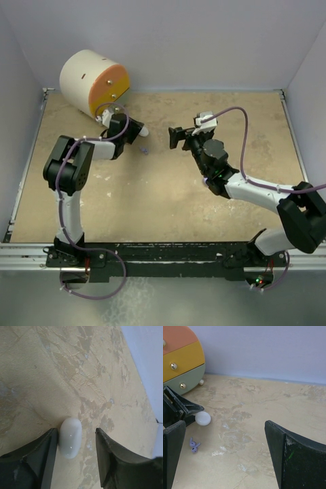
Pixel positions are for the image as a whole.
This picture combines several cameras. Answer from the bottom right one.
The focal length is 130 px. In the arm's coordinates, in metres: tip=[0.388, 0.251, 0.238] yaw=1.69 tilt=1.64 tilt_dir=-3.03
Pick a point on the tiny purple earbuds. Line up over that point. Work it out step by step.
Tiny purple earbuds: at (194, 445)
Spot straight below the gripper: (239, 479)
Offset right in the image ≈ -0.123 m
Offset up in the image ≈ 0.090 m
Image right, in the arm's axes = (cos(yaw), sin(yaw)) = (cos(1.69), sin(1.69)) = (-0.119, 0.993)
Image up, in the arm's axes = (-sin(yaw), cos(yaw)) = (-0.993, -0.119)
Move = offset right · image right + offset up · image up = -0.123 · (-0.119, 0.993) + 0.090 · (-0.993, -0.119) = (-0.075, -0.133) m
New position = tip + move = (0.388, 0.251) + (-0.075, -0.133) = (0.313, 0.118) m
Distance to move = √((-0.075)² + (-0.133)²) = 0.153 m
Lined up to begin with (within 0.02 m)? 0.153 ≥ 0.02, so no
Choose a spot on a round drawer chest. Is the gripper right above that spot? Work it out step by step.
Round drawer chest: at (166, 356)
Spot straight below the gripper: (239, 479)
Offset right in the image ≈ -0.185 m
Offset up in the image ≈ 0.294 m
Image right, in the arm's axes = (cos(yaw), sin(yaw)) = (cos(1.69), sin(1.69)) = (-0.119, 0.993)
Image up, in the arm's axes = (-sin(yaw), cos(yaw)) = (-0.993, -0.119)
Move = offset right · image right + offset up · image up = -0.185 · (-0.119, 0.993) + 0.294 · (-0.993, -0.119) = (-0.270, -0.219) m
New position = tip + move = (0.388, 0.251) + (-0.270, -0.219) = (0.118, 0.032) m
Distance to move = √((-0.270)² + (-0.219)²) = 0.348 m
Lined up (within 0.02 m)? 0.348 ≥ 0.02, so no
